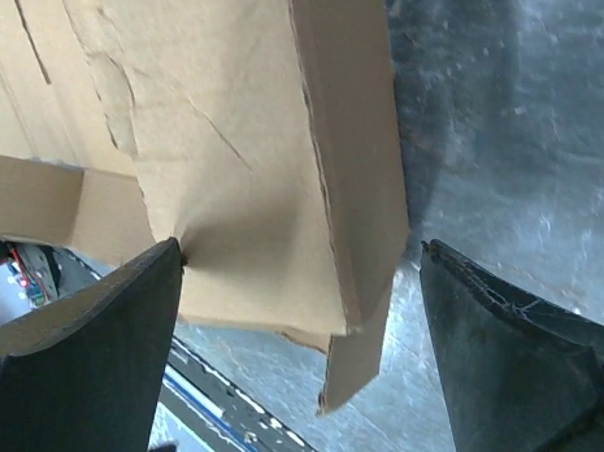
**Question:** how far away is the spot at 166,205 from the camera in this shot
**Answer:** I'd estimate 14.7 centimetres.

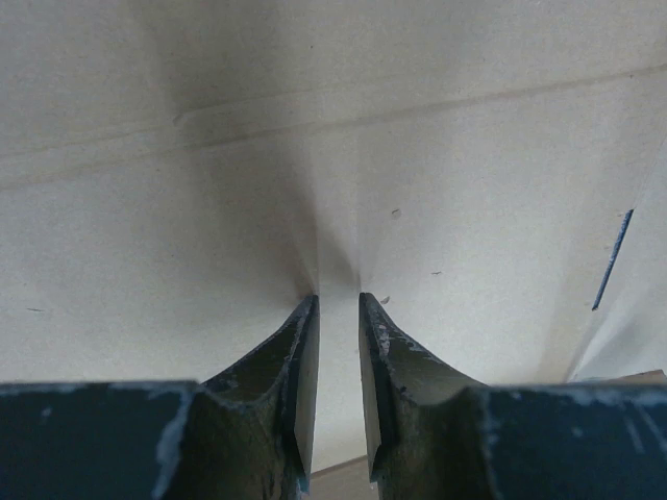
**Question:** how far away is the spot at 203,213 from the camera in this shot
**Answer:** I'd estimate 11.8 centimetres.

